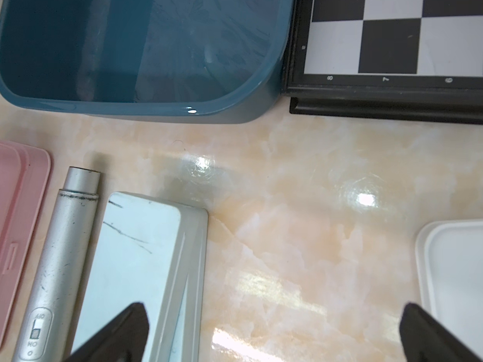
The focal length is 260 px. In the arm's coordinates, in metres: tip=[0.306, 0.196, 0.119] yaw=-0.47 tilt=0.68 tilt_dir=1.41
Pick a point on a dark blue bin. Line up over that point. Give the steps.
Dark blue bin: pixel (147, 36)
Where the gripper would land: (310, 272)
Error right in the picture ≈ -0.158 m
Error up in the picture ≈ 0.207 m
Picture right, in the arm's axes = (cos(yaw), sin(yaw)) = (cos(-0.47), sin(-0.47)) = (0.892, -0.453)
Picture up, in the arm's axes = (-sin(yaw), cos(yaw)) = (0.453, 0.892)
Move = error right · picture right + error up · picture up = -0.158 · (0.892, -0.453) + 0.207 · (0.453, 0.892) = (-0.047, 0.256) m
New position = tip + move = (0.306, 0.196) + (-0.047, 0.256) = (0.259, 0.452) m
Length of the move = √((-0.047)² + 0.256²) = 0.260 m
Already lined up (within 0.02 m)? 0.260 ≥ 0.02, so no
